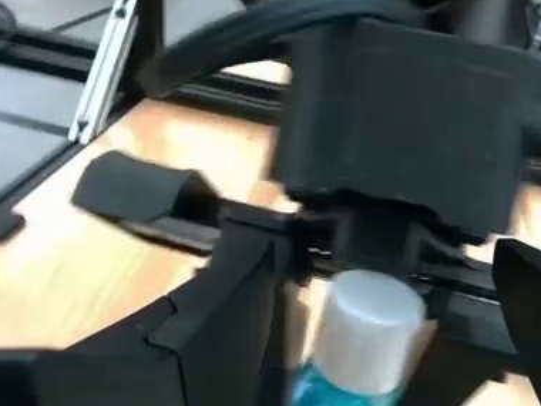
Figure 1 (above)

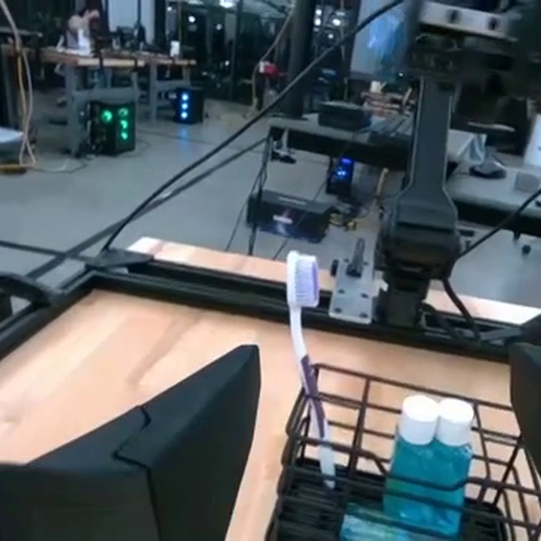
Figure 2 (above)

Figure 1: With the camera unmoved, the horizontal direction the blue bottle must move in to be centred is left.
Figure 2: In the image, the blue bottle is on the right.
